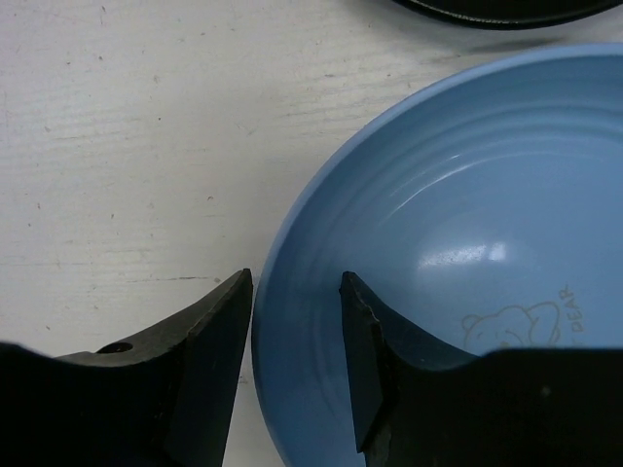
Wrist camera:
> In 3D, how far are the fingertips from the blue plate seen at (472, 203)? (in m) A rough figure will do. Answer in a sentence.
The blue plate seen at (472, 203) sits 0.07 metres from the gripper's fingertips.
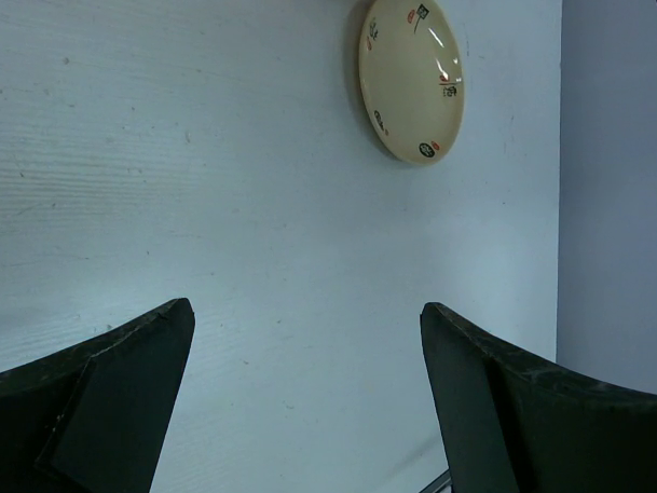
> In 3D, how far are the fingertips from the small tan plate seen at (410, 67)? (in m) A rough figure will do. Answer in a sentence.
The small tan plate seen at (410, 67) sits 0.32 metres from the gripper's fingertips.
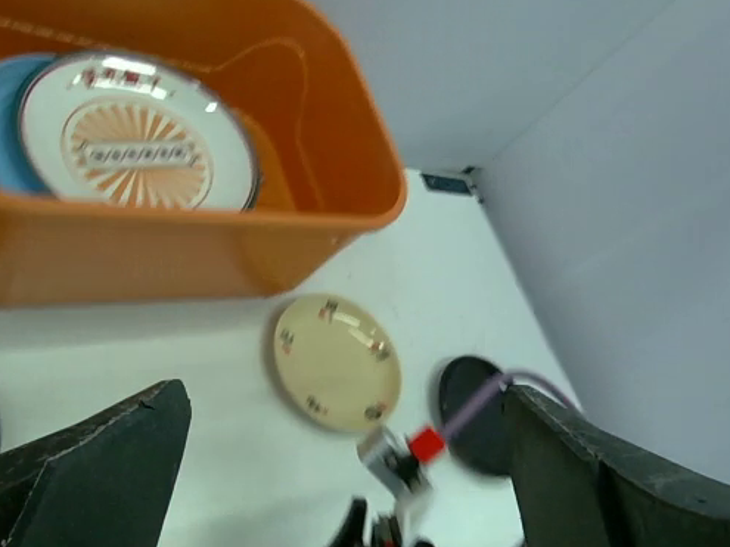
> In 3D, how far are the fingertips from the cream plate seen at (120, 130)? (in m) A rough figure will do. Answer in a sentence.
The cream plate seen at (120, 130) sits 0.43 metres from the gripper's fingertips.
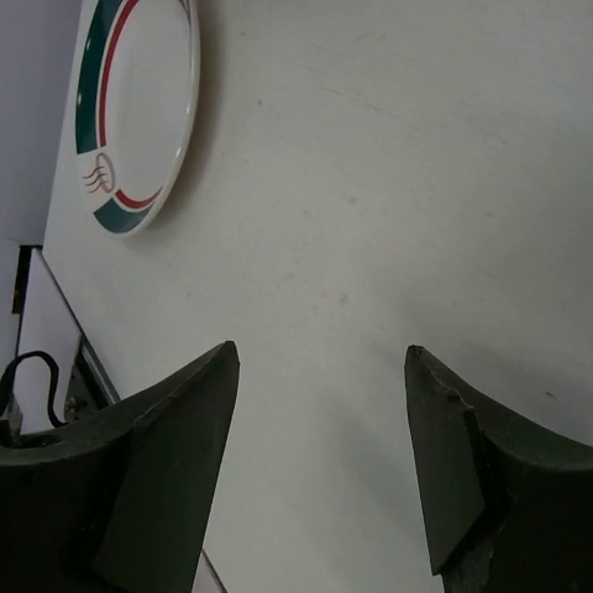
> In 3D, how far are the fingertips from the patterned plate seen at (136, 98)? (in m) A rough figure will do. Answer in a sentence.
The patterned plate seen at (136, 98) sits 0.32 metres from the gripper's fingertips.
